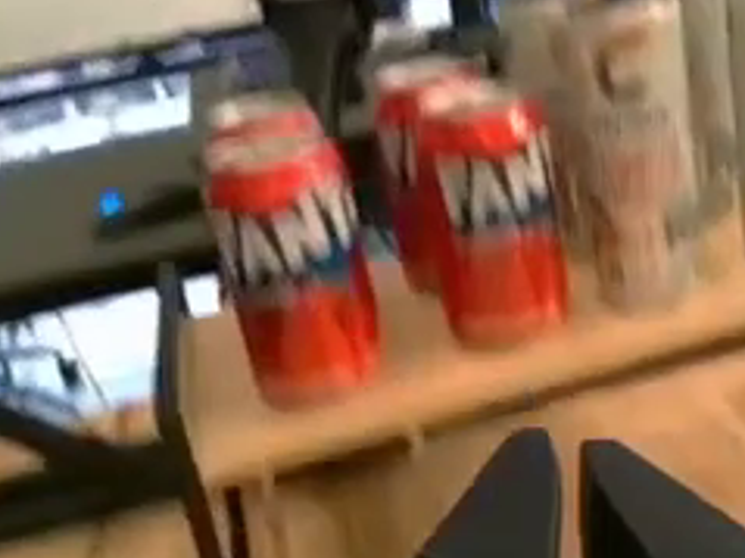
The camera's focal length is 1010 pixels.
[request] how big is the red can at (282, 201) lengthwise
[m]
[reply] 0.124 meters.
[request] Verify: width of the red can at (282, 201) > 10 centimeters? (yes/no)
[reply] No.
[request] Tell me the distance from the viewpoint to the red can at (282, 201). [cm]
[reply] 43.9 centimeters.
